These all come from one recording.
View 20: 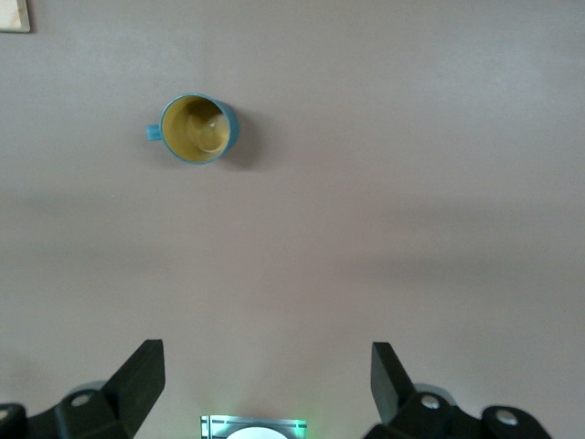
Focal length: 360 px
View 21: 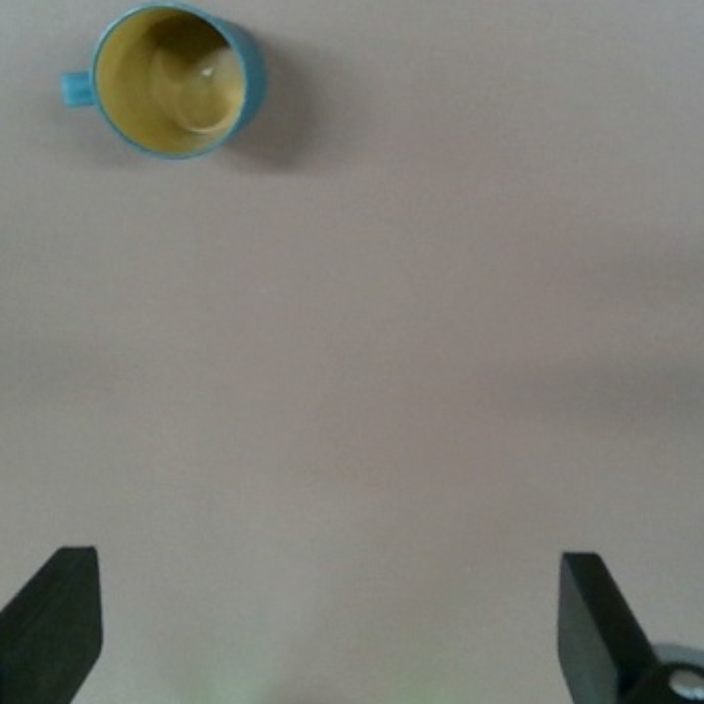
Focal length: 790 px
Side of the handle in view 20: left.
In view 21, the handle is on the left.
